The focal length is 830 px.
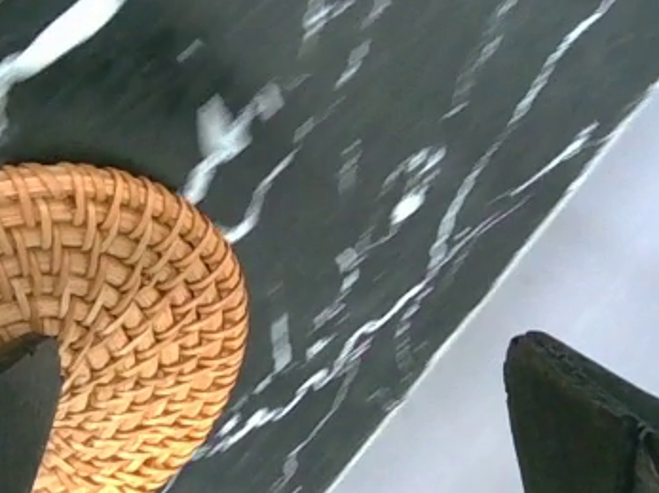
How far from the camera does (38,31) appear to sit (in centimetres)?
12.5

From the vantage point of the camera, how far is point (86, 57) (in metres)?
0.132

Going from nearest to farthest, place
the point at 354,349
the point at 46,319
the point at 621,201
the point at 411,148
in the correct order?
the point at 46,319, the point at 411,148, the point at 354,349, the point at 621,201

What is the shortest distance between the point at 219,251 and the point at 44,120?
0.045 metres

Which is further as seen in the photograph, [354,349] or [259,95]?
[354,349]

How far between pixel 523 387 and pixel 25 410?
0.084 meters

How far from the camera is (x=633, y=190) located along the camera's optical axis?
0.258m

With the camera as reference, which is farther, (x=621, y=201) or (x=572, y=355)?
(x=621, y=201)

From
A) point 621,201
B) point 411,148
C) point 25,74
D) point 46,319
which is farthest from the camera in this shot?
point 621,201

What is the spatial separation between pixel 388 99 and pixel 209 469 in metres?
0.105

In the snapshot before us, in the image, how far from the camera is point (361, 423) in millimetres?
240

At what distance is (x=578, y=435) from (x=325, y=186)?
85 mm

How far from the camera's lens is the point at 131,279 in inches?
6.05

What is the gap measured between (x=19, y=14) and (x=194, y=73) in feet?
0.106

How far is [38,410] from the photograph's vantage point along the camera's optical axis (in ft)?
0.470

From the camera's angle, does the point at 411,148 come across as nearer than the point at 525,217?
Yes

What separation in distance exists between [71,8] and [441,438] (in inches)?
7.66

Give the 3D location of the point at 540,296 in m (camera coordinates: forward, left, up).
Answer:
(0.266, -0.068, -0.016)

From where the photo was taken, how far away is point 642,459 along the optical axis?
0.294ft

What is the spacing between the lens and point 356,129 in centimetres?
17.4

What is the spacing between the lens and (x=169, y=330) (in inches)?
6.53

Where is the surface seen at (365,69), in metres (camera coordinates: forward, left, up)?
(0.167, -0.007, 0.036)

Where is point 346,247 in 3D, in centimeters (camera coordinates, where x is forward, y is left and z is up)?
(19.3, -0.4, 0.0)
